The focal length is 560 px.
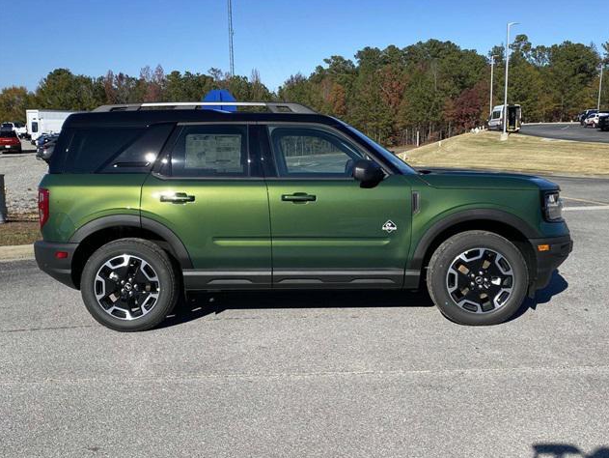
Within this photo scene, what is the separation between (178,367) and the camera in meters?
4.03

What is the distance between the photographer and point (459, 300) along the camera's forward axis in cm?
476

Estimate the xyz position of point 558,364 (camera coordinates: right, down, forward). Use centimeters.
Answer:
(181, 97, 397)

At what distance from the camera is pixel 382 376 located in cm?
381

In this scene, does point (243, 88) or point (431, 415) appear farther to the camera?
point (243, 88)

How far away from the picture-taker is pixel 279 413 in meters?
3.34

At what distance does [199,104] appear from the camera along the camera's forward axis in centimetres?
506

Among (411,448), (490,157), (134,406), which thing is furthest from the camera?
(490,157)

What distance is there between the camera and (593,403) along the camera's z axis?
11.1ft

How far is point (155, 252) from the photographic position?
4706 mm

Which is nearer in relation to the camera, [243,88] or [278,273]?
[278,273]

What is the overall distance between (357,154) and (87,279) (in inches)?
99.9

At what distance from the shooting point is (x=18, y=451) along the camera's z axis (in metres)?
2.97

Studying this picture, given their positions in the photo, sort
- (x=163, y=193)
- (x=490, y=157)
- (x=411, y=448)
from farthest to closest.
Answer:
(x=490, y=157), (x=163, y=193), (x=411, y=448)

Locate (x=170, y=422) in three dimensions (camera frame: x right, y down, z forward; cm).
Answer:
(-78, 113, 325)

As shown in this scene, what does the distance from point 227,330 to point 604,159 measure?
88.0 feet

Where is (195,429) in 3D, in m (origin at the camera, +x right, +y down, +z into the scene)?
(-0.62, 1.14, 3.16)

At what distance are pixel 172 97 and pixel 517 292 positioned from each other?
79.7 meters

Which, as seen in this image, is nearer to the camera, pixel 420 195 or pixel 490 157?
pixel 420 195

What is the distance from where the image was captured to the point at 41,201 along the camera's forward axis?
4.79 metres

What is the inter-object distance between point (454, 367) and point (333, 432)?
1.23 m

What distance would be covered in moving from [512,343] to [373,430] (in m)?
1.81

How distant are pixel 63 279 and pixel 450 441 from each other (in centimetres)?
350
